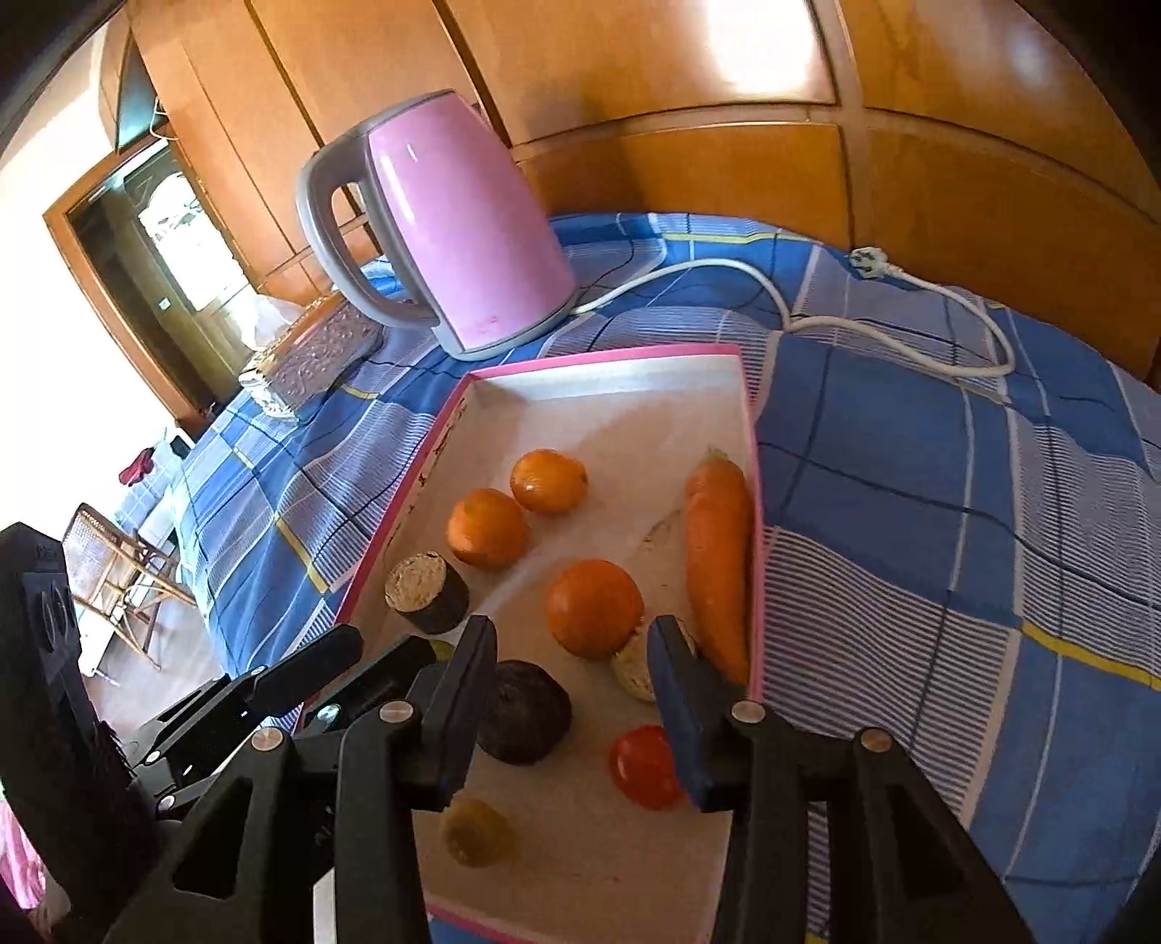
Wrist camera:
Query: Which has more distance from the camera: the bedspread at column 900, row 515 or the red tomato at column 643, row 772? Use a full sentence.
Result: Measured from the camera, the farther of the red tomato at column 643, row 772 and the bedspread at column 900, row 515 is the bedspread.
Query: width of the orange at column 594, row 608? Use a full sentence.
Result: The real-world width of the orange at column 594, row 608 is close to 1.5 inches.
